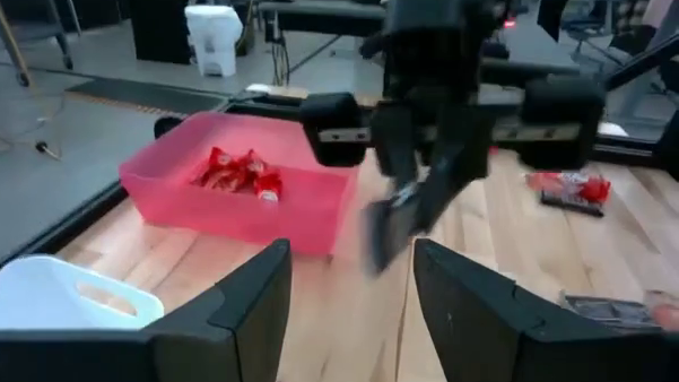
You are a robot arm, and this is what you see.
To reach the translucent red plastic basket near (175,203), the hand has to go left.
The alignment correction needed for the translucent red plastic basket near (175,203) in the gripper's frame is 0.167 meters left and 0.092 meters down.
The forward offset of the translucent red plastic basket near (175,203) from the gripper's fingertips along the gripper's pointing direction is 0.266 meters.
